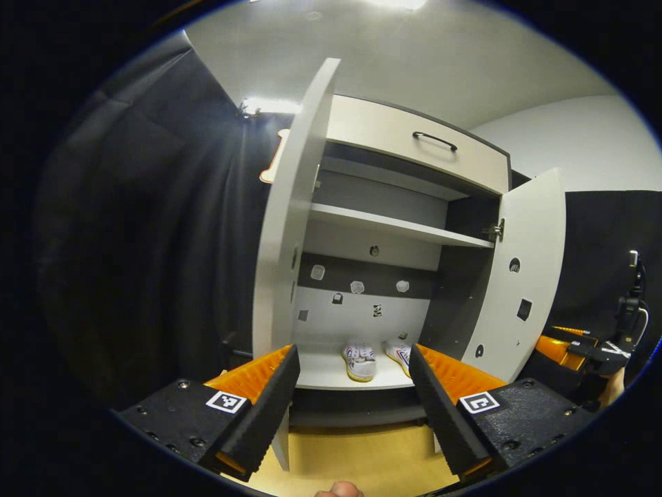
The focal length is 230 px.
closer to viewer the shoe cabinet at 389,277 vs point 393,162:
point 393,162
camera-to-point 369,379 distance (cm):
44.6
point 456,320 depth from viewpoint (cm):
53.1
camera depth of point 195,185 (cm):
64.3
